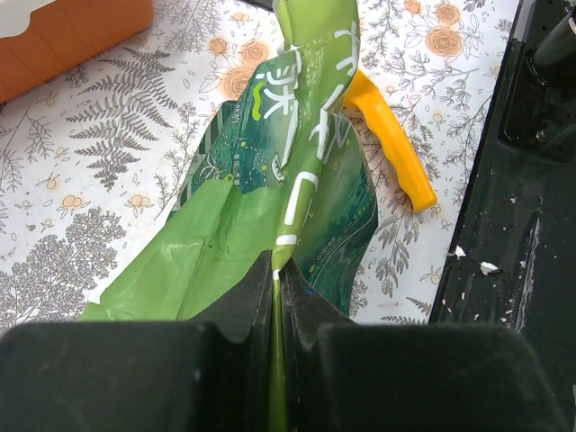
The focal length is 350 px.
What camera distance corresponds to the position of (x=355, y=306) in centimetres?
29.0

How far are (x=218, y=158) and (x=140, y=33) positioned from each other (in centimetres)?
25.0

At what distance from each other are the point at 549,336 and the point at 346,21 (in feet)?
0.968

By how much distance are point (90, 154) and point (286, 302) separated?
304mm

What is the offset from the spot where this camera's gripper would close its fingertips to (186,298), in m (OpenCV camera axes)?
(-0.039, 0.016, 0.003)

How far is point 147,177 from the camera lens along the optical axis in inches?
12.56

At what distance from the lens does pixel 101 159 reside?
323 millimetres

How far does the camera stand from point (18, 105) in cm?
33.7

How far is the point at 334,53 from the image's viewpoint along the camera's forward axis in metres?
0.163

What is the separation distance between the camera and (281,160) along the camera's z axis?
174 millimetres

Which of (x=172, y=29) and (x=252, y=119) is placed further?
(x=172, y=29)

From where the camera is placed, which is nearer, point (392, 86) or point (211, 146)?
point (211, 146)

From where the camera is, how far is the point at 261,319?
0.079 meters

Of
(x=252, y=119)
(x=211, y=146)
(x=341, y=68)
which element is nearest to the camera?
(x=341, y=68)

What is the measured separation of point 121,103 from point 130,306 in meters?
0.261

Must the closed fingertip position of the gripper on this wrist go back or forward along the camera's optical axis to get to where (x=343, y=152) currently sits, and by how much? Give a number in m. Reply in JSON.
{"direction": "forward", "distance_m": 0.021}

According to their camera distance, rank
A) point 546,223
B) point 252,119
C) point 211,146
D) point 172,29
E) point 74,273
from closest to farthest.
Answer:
point 252,119 → point 211,146 → point 74,273 → point 546,223 → point 172,29

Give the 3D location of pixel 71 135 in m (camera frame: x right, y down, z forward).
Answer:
(-0.197, -0.079, 0.330)

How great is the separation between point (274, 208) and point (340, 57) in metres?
0.076

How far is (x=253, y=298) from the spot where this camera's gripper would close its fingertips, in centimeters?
5.7

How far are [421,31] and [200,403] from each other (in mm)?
443

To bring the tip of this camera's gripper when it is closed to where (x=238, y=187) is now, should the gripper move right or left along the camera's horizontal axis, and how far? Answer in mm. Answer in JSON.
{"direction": "left", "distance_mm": 21}

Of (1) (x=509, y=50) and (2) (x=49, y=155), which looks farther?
(1) (x=509, y=50)

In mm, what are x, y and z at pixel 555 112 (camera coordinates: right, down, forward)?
(271, -105, 344)

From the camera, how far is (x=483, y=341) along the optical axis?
3.2cm

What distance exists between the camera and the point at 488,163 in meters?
0.337

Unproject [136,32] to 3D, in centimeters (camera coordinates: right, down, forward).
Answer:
(-14.9, -19.2, 35.9)
